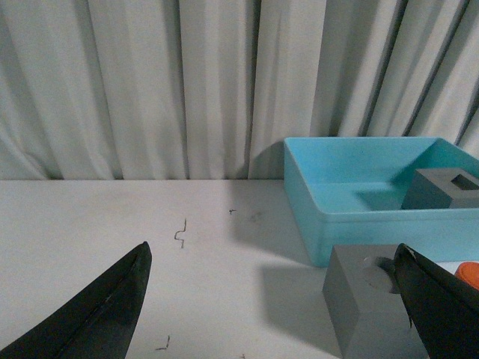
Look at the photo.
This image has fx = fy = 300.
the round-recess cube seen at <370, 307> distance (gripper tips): 9 inches
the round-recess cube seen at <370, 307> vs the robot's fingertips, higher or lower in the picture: lower
